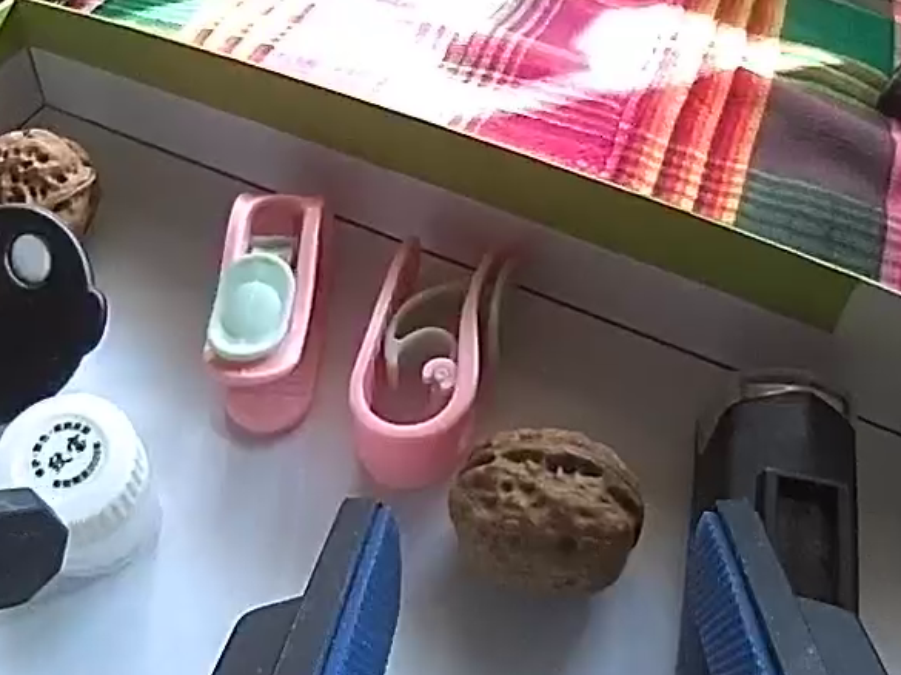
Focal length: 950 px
From this photo, how wide is the walnut @ 549,509 (mm)? A rough figure will do. Spell it out. Thirty millimetres
Tell me the distance between the lid @ 79,453 and the walnut @ 549,509. I need it in mm. A rough figure will do. Spell it out. Seventy-seven millimetres
What is the depth value of the walnut @ 549,509 (mm)? A rough figure will do. Spell it out. One hundred thirty-seven millimetres
